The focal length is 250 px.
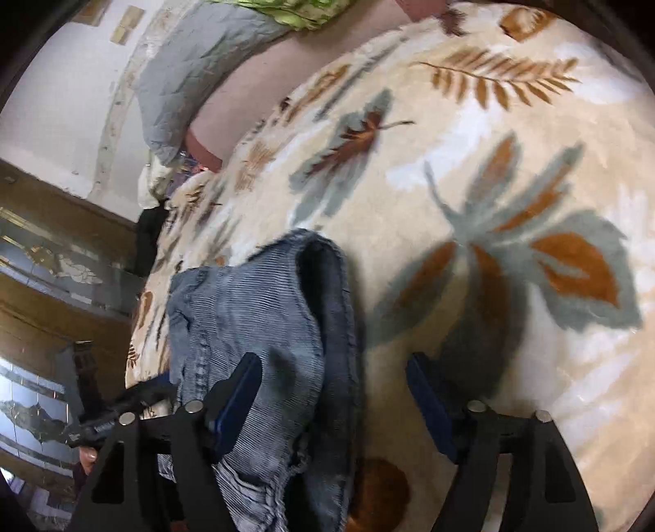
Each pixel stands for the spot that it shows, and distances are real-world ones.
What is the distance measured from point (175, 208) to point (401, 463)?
907 mm

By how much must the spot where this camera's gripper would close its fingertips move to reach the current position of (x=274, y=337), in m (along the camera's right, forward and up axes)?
(-0.032, 0.003, 0.010)

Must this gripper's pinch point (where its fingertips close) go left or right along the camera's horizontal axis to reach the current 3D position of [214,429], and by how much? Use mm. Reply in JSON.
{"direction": "left", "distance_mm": 38}

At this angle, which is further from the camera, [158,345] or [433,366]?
[158,345]

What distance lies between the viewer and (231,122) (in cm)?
51.4

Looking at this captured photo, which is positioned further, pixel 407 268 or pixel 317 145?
pixel 317 145

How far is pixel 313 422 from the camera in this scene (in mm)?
117

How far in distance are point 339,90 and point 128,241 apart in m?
1.451

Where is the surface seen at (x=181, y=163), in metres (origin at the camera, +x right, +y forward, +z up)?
(-0.488, 0.636, 0.409)

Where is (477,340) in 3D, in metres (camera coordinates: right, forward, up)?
(0.064, 0.097, -0.023)

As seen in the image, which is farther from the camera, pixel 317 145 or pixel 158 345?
pixel 158 345

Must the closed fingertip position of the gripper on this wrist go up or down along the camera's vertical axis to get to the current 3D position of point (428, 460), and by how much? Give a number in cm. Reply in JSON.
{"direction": "down", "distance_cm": 4.4}

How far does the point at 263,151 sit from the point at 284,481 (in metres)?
0.450

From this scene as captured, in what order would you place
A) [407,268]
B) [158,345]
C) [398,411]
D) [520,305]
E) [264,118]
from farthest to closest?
[264,118] → [158,345] → [407,268] → [398,411] → [520,305]

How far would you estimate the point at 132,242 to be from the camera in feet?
3.679

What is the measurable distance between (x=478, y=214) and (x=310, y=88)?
0.463 meters

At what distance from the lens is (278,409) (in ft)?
0.430

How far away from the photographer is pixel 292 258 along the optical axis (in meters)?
0.118

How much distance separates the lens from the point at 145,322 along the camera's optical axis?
0.601m

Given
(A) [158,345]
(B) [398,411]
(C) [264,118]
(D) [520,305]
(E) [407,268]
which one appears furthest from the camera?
(C) [264,118]

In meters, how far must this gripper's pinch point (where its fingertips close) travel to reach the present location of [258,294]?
0.052

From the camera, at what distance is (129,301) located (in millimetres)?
1073

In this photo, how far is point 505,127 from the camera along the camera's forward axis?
0.112 metres

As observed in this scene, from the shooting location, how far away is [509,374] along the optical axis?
0.081 meters

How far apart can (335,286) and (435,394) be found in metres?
0.073

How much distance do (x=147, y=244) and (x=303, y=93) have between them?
811 mm

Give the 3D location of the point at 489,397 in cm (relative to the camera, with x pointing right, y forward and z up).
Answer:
(6.6, 8.4, -4.6)
